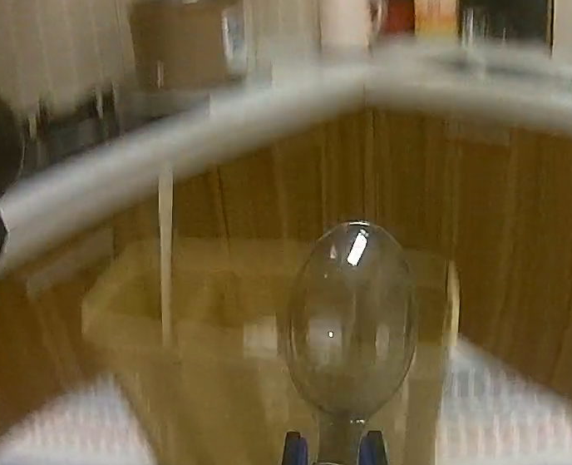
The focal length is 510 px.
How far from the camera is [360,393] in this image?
120mm

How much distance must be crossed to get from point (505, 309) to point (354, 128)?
54.5cm

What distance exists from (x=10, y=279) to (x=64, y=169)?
0.593 feet

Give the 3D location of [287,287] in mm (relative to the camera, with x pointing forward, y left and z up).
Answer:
(291, -1, -31)

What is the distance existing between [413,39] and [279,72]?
2.033ft

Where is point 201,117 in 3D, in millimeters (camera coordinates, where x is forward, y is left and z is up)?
(831, 140, 193)

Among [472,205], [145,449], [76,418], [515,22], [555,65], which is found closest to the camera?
[145,449]

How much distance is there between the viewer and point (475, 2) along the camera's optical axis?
1429mm

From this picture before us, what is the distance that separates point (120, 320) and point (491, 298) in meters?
1.037

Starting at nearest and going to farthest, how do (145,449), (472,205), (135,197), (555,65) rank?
(145,449) < (135,197) < (472,205) < (555,65)

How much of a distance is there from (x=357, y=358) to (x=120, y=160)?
608mm

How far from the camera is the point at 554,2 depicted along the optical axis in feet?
4.075

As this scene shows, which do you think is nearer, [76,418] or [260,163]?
[76,418]

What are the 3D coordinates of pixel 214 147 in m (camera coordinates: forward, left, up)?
(0.788, 0.111, 0.134)

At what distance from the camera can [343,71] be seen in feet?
3.814

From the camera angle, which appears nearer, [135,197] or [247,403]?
[247,403]

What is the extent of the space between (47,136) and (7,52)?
1.104 ft

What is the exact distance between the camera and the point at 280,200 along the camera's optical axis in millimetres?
977

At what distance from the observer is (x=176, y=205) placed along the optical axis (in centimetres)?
76.9

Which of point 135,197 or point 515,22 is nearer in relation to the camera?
point 135,197

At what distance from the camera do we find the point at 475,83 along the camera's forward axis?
0.973 metres

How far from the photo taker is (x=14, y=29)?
0.996 metres

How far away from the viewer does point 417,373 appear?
21.2cm
